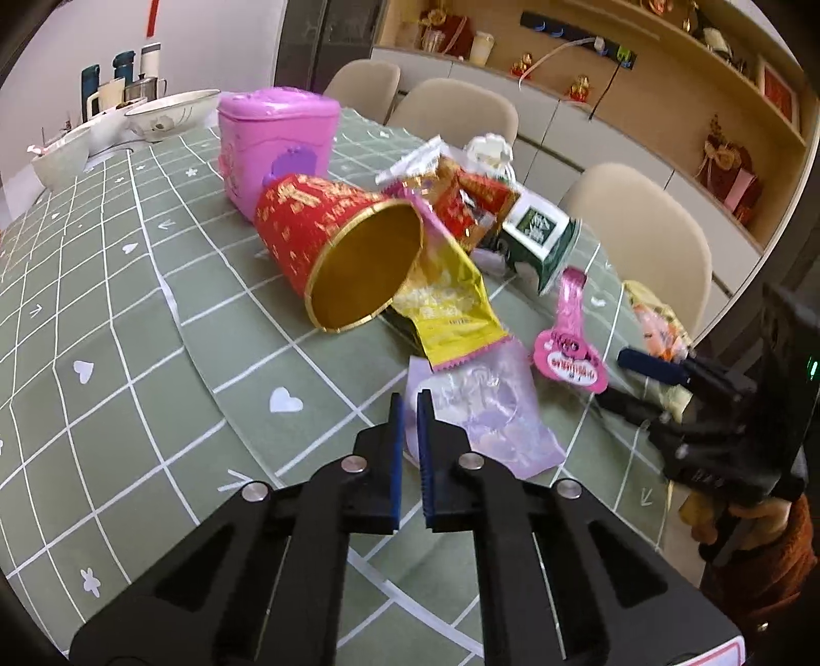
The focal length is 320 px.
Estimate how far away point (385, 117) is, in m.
0.961
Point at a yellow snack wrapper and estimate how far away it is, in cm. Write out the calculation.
Pixel: (442, 294)
Endpoints: (392, 304), (466, 255)
Apparent size = sqrt((466 - 392)^2 + (304 - 255)^2) = 89 px
Real size ≈ 5.1 cm
Depth = focal length * real size / apparent size = 320 * 5.1 / 89 = 18.3 cm
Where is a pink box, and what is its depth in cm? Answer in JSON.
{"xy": [277, 132], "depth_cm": 16.1}
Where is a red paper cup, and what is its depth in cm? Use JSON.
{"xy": [311, 223], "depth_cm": 12.8}
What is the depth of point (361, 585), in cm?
8.6
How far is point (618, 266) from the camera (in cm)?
43.8
